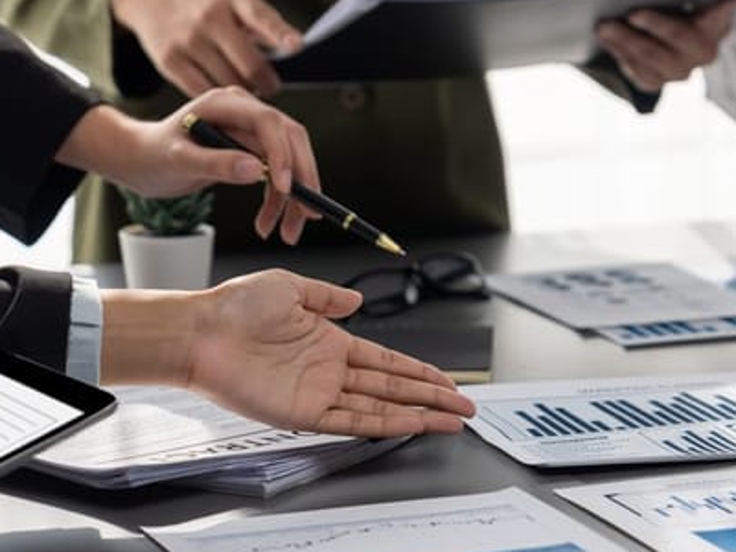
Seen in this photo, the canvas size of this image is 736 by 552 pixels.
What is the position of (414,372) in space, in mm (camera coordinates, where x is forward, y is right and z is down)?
(1373, 31, 64)

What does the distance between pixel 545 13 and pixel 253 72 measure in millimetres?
277

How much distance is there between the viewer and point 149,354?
1.33m

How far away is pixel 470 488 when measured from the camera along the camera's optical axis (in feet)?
4.19

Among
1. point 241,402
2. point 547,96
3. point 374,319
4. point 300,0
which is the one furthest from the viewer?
point 547,96

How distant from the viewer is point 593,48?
211 cm

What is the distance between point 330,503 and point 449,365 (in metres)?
0.36

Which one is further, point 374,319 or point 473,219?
point 473,219

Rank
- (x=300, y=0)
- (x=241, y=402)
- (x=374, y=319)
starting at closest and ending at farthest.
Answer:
(x=241, y=402) → (x=374, y=319) → (x=300, y=0)

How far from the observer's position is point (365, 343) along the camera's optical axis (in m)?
1.37

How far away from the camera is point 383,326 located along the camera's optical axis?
1732 millimetres

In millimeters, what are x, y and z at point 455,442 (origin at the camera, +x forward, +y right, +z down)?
(1381, 58, 110)

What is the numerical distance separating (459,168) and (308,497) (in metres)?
1.02

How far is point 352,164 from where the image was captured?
7.27ft

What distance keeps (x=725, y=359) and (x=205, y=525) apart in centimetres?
57

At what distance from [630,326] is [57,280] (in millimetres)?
588

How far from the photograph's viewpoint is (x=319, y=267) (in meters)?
2.01

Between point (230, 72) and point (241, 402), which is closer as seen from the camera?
point (241, 402)

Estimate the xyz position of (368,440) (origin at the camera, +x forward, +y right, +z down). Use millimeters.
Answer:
(1336, 1, 105)

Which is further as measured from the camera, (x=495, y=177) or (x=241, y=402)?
(x=495, y=177)

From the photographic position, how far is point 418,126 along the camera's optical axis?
7.32 feet

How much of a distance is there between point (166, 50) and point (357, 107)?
28 cm

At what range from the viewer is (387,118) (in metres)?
2.22
